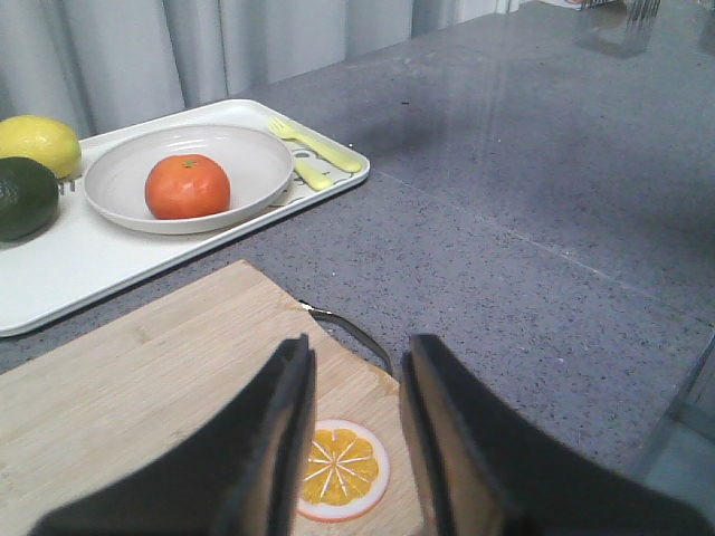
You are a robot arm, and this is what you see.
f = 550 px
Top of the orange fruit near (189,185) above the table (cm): 6.3
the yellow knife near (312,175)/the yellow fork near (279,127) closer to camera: yellow knife
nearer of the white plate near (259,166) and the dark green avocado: dark green avocado
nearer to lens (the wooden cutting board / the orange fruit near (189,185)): wooden cutting board
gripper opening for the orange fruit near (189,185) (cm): 6.8
